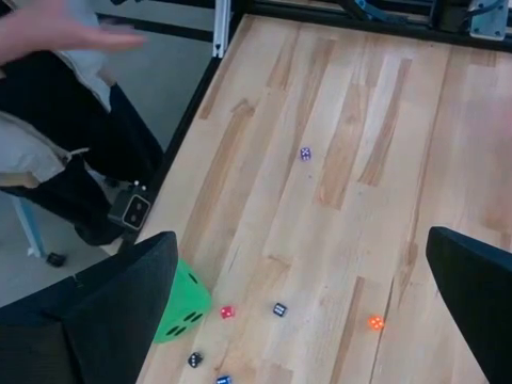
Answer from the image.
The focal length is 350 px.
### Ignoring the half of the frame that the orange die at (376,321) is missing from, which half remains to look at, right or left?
right

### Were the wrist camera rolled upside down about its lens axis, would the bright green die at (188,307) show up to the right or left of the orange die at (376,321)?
right

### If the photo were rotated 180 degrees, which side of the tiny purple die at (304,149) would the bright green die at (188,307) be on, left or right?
right

